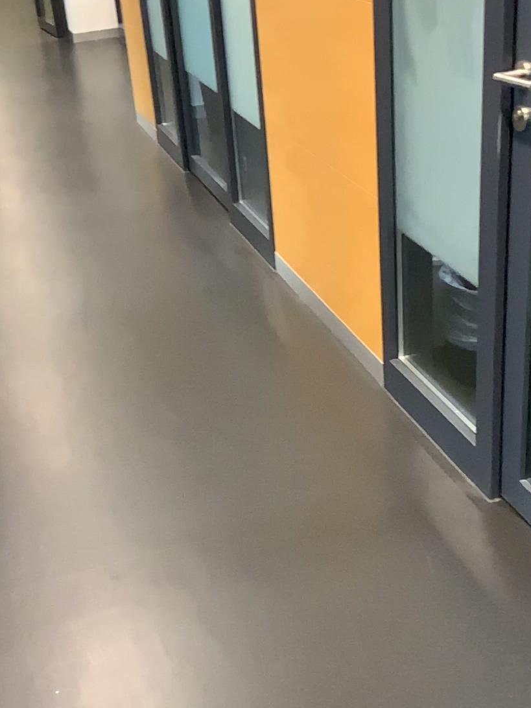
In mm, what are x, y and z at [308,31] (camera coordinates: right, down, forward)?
(129, -955, 3069)

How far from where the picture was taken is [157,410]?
3031mm

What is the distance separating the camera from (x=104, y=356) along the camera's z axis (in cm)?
339

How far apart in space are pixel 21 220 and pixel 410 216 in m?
2.55

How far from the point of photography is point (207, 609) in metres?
2.21

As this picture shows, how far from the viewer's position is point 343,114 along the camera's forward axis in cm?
289

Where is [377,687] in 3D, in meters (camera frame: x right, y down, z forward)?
(0.21, 0.64, 1.96)

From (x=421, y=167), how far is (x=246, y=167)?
1.63 meters

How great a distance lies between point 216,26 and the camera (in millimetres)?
4102

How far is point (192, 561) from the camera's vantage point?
237cm

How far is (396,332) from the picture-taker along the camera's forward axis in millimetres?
2972

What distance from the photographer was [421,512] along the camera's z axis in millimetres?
2466

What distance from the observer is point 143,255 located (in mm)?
4215

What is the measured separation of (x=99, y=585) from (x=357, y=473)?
28.5 inches

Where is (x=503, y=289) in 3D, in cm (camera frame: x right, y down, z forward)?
(52, -14, 223)
